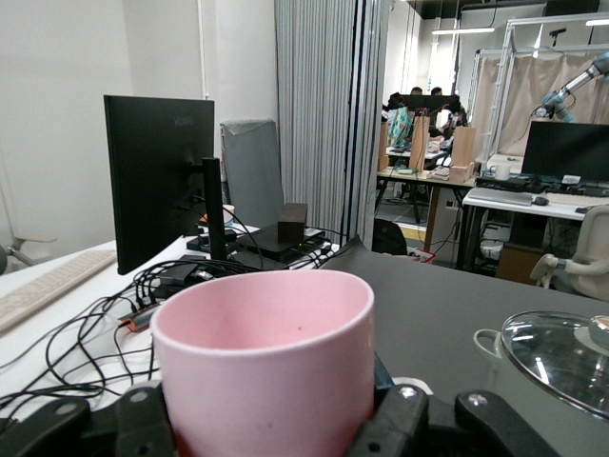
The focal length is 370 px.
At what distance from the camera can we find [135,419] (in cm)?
10.0

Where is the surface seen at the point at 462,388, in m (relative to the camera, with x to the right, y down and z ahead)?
(0.265, 0.267, 0.625)

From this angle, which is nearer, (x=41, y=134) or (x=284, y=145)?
(x=41, y=134)

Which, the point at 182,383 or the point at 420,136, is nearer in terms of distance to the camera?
the point at 182,383

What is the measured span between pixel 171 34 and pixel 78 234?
1311 mm

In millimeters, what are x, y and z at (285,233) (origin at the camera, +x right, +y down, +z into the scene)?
(-67, 4, 1146)

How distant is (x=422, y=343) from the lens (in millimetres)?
748

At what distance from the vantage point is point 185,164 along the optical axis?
0.882 meters

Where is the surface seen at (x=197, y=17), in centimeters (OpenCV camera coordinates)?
(-60.5, -117.9, 200.8)

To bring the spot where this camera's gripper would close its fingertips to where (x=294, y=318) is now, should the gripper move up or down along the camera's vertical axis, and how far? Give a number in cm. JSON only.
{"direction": "up", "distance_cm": 2.8}

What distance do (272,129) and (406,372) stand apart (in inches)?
84.71

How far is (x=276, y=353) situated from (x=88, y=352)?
2.500 feet

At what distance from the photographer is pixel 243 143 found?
7.411 ft

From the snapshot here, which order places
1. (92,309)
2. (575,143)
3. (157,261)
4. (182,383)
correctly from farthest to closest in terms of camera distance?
1. (575,143)
2. (157,261)
3. (92,309)
4. (182,383)

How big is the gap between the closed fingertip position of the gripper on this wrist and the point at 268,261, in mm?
882

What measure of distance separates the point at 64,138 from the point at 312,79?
1.510 meters

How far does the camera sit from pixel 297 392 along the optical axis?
8.8cm

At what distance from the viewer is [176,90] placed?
221.8 centimetres

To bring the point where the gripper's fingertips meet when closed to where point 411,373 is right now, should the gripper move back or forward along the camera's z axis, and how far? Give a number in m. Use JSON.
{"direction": "forward", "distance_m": 0.495}

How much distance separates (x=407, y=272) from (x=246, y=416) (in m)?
1.032

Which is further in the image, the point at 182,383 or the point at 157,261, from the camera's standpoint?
the point at 157,261

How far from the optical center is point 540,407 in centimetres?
45.0

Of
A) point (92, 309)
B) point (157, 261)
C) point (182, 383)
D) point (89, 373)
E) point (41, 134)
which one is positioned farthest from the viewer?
point (41, 134)

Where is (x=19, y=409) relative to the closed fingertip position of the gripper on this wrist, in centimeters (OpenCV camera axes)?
(-42.7, 20.7, 39.2)

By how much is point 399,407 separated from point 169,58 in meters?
2.489

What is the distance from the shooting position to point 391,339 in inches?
29.77

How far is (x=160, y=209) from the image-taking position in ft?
2.573
